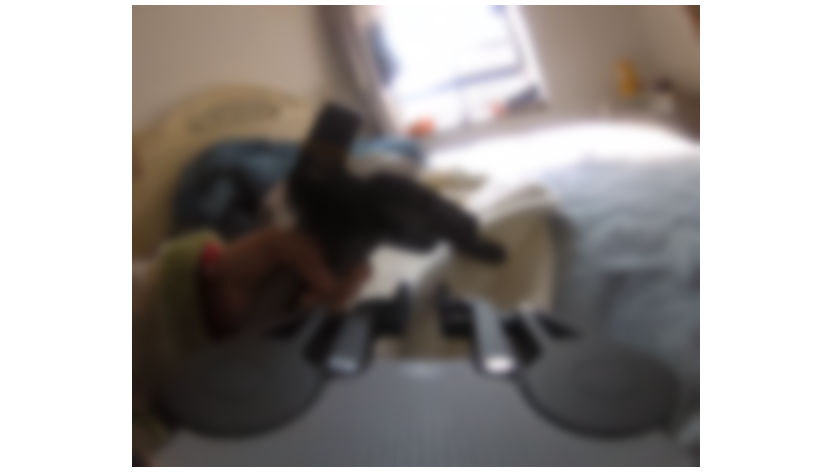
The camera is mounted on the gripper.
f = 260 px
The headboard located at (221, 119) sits 111cm from the camera.
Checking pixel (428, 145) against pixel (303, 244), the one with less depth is pixel (303, 244).
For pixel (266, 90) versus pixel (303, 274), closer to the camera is pixel (303, 274).
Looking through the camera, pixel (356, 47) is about 212cm away.
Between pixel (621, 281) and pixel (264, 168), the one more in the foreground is pixel (621, 281).
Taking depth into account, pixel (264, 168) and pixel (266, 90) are 90cm apart.
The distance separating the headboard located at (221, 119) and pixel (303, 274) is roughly 156cm.
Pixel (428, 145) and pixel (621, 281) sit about 244cm from each other.
